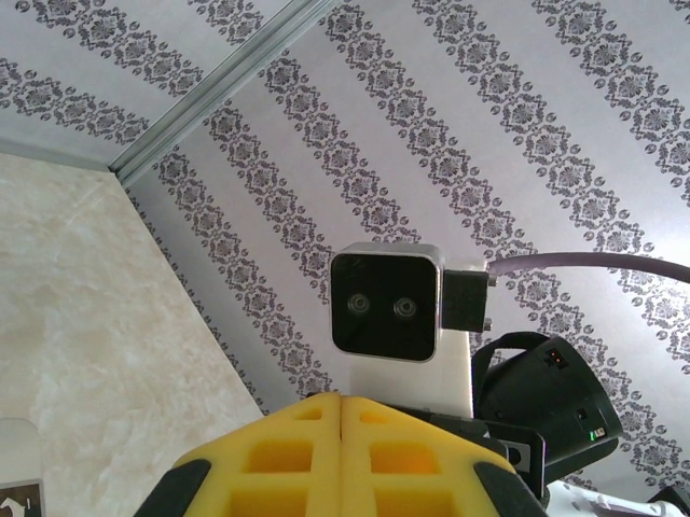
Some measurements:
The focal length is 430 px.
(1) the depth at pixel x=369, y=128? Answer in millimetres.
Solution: 705 millimeters.
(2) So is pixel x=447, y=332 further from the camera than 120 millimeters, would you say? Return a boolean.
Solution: True
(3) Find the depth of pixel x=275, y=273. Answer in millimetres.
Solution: 758 millimeters.
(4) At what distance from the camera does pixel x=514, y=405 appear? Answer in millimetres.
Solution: 215 millimeters.
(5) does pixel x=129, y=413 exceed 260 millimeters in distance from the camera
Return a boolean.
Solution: True
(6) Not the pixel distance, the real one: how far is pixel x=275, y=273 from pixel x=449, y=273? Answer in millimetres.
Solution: 625 millimeters.
